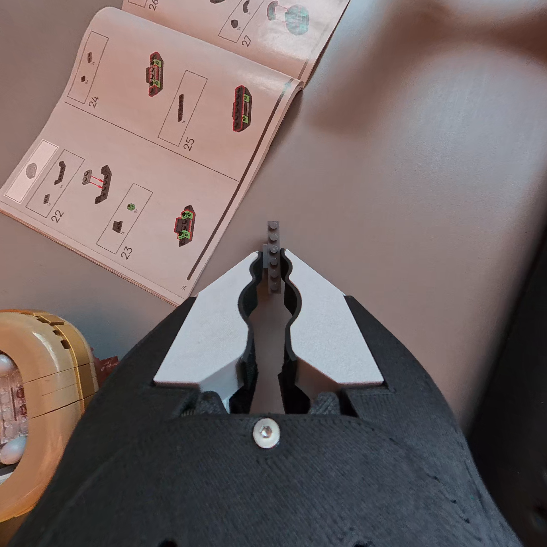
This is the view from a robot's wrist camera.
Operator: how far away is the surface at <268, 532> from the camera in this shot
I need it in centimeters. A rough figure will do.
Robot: Depth: 4cm.
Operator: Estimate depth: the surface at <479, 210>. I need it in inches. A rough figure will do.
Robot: 6in.
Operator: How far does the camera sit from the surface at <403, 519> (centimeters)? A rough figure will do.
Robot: I'd say 4cm.
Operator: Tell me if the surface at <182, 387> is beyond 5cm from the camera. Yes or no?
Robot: yes
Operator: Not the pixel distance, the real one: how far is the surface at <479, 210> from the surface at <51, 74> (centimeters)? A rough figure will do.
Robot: Around 36cm.
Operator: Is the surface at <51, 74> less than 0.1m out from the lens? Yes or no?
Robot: no
